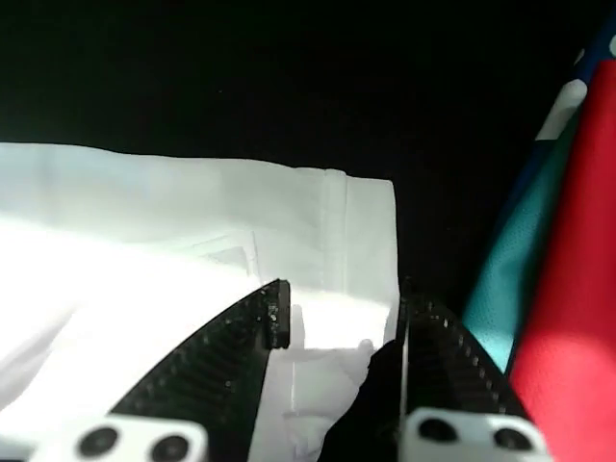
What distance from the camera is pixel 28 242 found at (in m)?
0.138

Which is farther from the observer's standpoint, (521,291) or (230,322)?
(521,291)

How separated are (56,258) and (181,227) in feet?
0.129

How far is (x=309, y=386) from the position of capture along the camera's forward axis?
0.147m

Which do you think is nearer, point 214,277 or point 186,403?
point 186,403

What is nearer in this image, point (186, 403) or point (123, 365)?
point (186, 403)

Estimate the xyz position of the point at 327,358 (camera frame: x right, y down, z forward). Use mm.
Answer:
(8, 45, 148)

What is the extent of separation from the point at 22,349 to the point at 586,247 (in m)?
0.176

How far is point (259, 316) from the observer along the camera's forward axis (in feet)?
0.387

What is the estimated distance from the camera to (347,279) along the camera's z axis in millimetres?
149

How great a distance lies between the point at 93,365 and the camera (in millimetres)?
137

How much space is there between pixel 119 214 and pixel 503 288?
136 millimetres

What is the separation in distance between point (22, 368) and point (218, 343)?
73mm

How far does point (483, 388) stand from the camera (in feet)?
0.285

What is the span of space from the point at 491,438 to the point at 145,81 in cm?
15.3

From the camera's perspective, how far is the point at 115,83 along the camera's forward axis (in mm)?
160

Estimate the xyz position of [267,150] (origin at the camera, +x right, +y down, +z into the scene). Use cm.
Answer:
(-1.4, -2.9, 16.7)

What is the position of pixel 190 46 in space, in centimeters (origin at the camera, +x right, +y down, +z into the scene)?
(-4.1, -6.5, 15.9)

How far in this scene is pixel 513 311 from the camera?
155mm

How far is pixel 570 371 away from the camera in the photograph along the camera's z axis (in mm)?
133

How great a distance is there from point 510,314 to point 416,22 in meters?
0.112
